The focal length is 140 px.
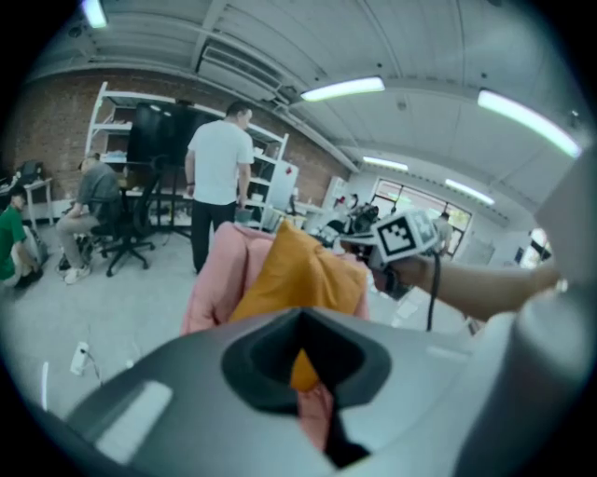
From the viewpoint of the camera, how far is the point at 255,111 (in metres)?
2.158

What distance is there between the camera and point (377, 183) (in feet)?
14.838

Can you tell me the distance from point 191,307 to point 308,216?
3.654m

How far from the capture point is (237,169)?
1.004 metres

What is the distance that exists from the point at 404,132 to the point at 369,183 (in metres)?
2.789

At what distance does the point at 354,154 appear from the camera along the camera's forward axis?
4.034 meters

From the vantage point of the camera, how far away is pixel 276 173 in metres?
2.501

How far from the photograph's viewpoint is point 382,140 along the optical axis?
2623mm

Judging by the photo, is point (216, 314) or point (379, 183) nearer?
point (216, 314)

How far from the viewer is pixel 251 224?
2601 mm

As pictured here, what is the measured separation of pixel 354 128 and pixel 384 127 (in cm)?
74.2

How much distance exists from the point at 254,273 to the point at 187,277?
1.210 m

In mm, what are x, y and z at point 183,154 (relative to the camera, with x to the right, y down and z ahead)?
(-1462, -1066, 1298)

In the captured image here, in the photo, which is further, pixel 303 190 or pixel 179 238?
pixel 303 190

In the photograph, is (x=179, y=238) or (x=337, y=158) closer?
(x=179, y=238)

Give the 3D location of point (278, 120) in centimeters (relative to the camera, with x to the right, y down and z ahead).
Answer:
(-47.5, -263.5, 255.6)

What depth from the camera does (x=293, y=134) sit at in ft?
9.662
